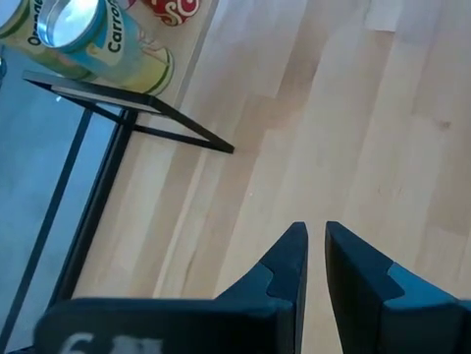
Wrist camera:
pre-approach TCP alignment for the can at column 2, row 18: left: 27.9 cm / up: 9.8 cm
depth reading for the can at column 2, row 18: 30.0 cm
